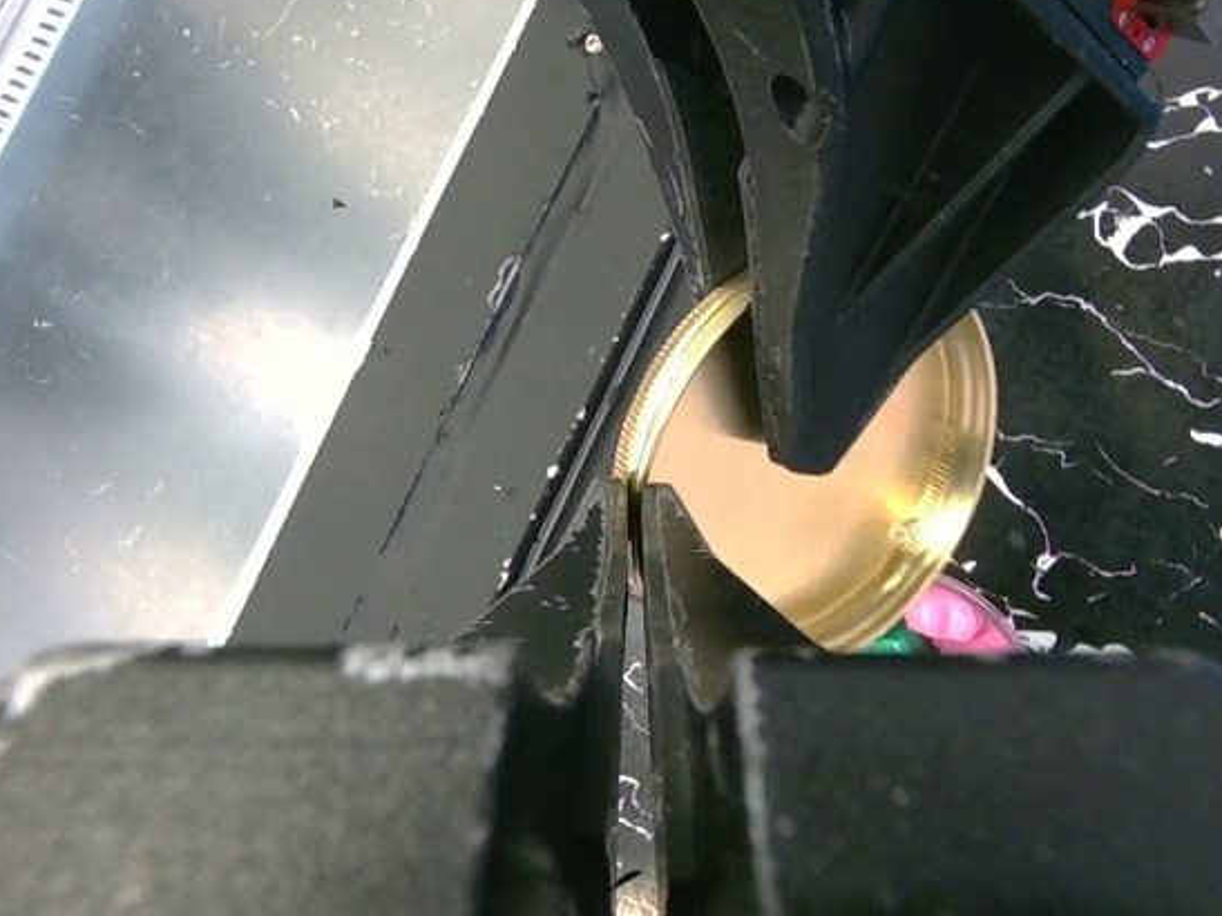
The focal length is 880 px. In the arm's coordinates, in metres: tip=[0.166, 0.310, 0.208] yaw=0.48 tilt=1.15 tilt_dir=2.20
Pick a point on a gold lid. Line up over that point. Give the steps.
Gold lid: pixel (843, 546)
Where the gripper would land: (635, 503)
Offset right in the picture ≈ 0.029 m
Offset up in the picture ≈ -0.005 m
Picture right, in the arm's axes = (cos(yaw), sin(yaw)) = (cos(0.48), sin(0.48)) = (0.887, 0.462)
Picture up, in the arm's axes = (-sin(yaw), cos(yaw)) = (-0.462, 0.887)
Move = offset right * picture right + offset up * picture up = 0.029 * (0.887, 0.462) + (-0.005) * (-0.462, 0.887) = (0.028, 0.009) m
New position = tip + move = (0.166, 0.310) + (0.028, 0.009) = (0.194, 0.319) m
Length of the move = sqrt(0.028^2 + 0.009^2) = 0.029 m
Already lined up (within 0.02 m)? 0.029 >= 0.02, so no
